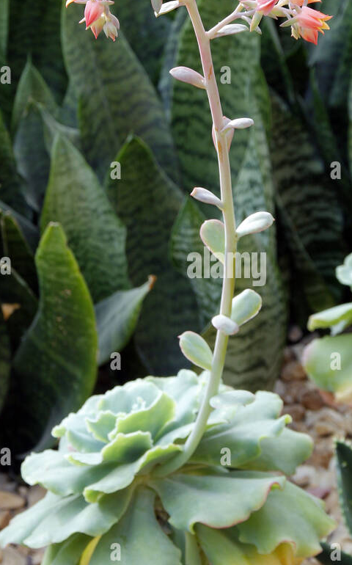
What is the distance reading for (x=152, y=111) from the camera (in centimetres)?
153

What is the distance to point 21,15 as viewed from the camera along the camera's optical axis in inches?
73.7

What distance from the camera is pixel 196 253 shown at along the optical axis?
1.31 m

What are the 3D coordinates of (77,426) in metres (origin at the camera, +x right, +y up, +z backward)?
(-0.09, -0.13, -0.91)

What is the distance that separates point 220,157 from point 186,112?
0.86m

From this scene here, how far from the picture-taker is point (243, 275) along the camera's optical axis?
1.25 metres

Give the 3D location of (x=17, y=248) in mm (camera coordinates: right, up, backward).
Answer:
(-228, 49, -1436)

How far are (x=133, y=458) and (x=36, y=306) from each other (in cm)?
59

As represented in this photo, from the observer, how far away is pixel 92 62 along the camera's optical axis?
150 centimetres

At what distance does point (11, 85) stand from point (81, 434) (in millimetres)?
1077

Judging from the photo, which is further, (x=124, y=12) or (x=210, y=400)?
(x=124, y=12)

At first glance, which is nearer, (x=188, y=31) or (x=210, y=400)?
(x=210, y=400)

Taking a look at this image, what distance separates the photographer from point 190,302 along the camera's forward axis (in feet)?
4.72

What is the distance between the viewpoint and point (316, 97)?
5.12ft

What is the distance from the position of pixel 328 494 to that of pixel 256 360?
225 millimetres

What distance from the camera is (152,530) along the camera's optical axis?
0.87 meters

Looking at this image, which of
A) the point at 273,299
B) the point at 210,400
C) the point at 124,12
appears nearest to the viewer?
the point at 210,400

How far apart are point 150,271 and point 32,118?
12.9 inches

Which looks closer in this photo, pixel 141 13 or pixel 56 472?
pixel 56 472

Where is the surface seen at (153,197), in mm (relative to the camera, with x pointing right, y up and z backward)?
(-32, 122, -1412)

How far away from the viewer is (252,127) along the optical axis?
1269 mm

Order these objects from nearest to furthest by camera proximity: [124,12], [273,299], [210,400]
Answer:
[210,400] < [273,299] < [124,12]

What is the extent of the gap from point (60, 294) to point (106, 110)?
429mm
